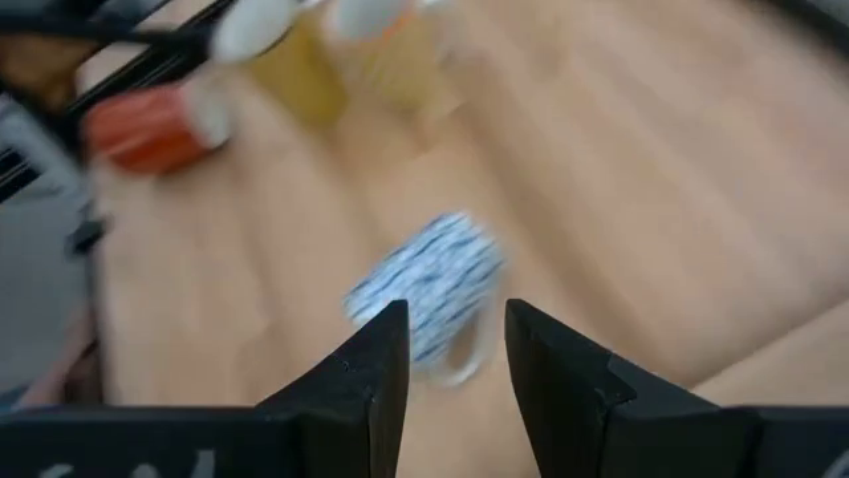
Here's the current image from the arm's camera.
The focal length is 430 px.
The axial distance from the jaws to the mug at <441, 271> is 17 centimetres.
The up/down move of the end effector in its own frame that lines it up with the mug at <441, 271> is 7 centimetres down.
